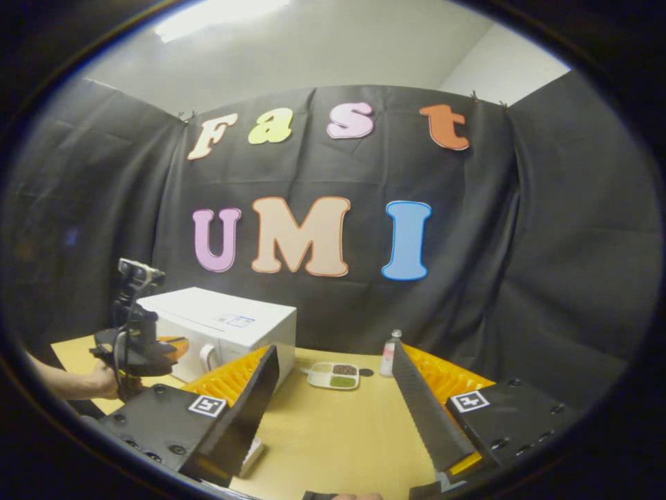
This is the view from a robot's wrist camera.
(1) What's the camera's distance to the bottle at <388, 354> in centimeters? Format: JSON
Solution: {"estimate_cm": 62.3}
(2) Give me the direct distance from the bottle at <388, 354> to the food tray at <334, 376>. (in centimeters) Format: JSON
Solution: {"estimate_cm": 19.1}
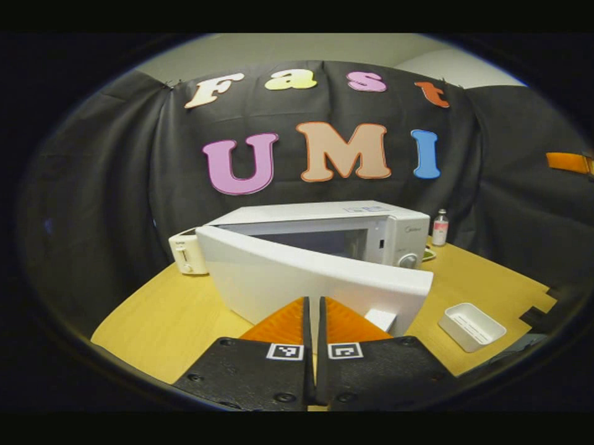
(3) What's the camera's distance to the white microwave oven at <351, 225> in centimeters? Format: JSON
Solution: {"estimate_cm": 34.0}
(4) Give me the direct distance from the spot at pixel <465, 316> to the white microwave oven at <351, 225>. (in centimeters) Format: JSON
Solution: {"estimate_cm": 31.7}
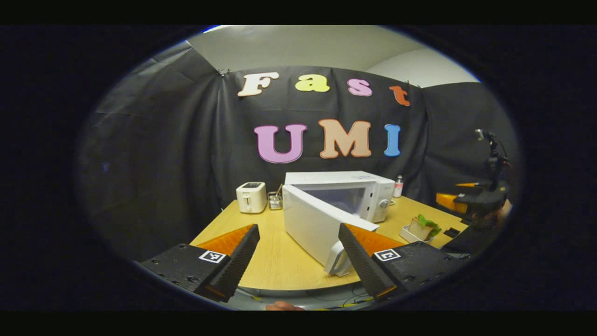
(5) What's the camera's distance to the small bottle at <399, 186> in centimeters? Format: JSON
Solution: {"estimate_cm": 80.5}
(6) Give me the direct distance from the small rack at <275, 200> to the small bottle at <399, 186>. (in centimeters) Format: JSON
Solution: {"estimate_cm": 78.1}
